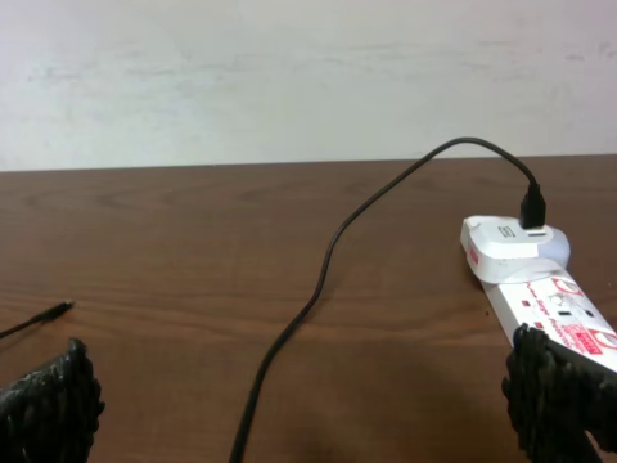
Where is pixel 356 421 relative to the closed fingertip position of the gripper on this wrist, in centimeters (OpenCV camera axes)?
(3.4, 8.5, 16.9)

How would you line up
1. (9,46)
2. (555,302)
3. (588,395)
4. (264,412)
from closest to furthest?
(588,395) < (264,412) < (555,302) < (9,46)

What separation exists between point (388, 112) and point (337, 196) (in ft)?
0.491

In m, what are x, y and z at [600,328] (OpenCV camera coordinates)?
(0.195, 0.065, 0.284)

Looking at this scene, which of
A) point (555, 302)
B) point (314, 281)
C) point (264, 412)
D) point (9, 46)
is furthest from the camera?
point (9, 46)

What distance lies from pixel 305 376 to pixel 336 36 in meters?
0.423

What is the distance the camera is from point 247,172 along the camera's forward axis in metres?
0.597

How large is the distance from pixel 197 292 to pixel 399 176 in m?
0.313

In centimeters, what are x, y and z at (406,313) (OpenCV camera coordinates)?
(8.0, 6.6, 34.3)

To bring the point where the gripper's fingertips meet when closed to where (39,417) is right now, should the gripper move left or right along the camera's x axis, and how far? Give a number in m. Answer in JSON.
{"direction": "left", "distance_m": 0.045}

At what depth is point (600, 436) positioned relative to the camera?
0.235 feet

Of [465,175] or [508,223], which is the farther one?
[465,175]

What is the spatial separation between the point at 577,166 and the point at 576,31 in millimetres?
167

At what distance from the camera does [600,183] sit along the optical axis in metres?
0.518

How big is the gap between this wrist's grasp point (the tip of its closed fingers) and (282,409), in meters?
0.196

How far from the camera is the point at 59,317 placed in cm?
35.7

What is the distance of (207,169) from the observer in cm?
61.9

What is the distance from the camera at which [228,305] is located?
1.186 ft

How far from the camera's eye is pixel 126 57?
55.5 centimetres

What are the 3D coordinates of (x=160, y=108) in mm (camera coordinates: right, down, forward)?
(-213, -176, 588)

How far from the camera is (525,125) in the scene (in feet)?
1.900

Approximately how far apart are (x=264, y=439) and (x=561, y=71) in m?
0.563

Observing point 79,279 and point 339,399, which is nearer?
point 339,399

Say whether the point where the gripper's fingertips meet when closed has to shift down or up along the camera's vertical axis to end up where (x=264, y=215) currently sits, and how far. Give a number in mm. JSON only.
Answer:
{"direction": "up", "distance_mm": 53}

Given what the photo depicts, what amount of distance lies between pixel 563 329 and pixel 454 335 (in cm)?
7.1

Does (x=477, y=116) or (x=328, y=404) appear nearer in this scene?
(x=328, y=404)

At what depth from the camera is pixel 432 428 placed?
0.842ft
